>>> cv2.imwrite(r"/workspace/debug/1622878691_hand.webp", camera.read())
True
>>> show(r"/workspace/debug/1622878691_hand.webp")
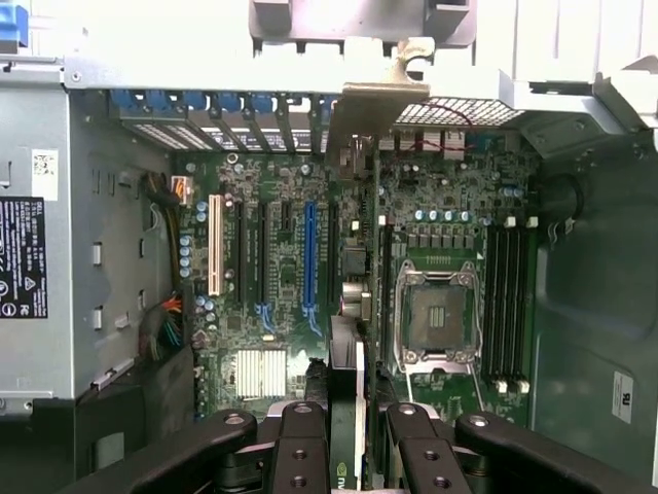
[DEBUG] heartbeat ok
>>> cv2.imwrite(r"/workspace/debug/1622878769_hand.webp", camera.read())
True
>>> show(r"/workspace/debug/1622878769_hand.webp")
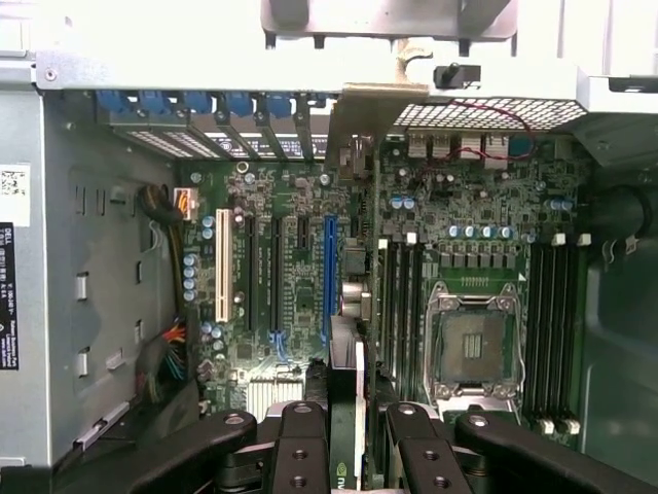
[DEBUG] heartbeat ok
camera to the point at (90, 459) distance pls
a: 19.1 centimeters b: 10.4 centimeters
a
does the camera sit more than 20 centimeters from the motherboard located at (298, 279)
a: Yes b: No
a
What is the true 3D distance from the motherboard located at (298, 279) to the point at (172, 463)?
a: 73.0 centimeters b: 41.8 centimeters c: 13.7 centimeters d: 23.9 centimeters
d
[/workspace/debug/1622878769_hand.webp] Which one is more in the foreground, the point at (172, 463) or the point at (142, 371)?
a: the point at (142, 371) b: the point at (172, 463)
b
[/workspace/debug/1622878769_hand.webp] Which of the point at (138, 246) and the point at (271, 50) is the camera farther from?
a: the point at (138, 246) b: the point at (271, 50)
a
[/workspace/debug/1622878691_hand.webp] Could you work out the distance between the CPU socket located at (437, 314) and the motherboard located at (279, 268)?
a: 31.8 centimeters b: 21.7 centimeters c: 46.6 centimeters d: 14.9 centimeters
d
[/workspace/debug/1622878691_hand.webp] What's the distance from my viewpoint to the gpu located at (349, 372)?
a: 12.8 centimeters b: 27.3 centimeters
a
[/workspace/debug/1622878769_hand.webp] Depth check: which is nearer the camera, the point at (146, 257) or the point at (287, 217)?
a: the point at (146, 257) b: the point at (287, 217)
a
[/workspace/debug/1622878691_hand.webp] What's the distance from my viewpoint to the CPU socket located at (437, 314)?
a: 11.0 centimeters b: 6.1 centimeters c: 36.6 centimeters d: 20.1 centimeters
c
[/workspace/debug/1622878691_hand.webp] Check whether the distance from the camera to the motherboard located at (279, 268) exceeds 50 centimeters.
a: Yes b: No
b
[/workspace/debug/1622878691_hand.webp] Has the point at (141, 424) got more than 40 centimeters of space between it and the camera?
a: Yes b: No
b
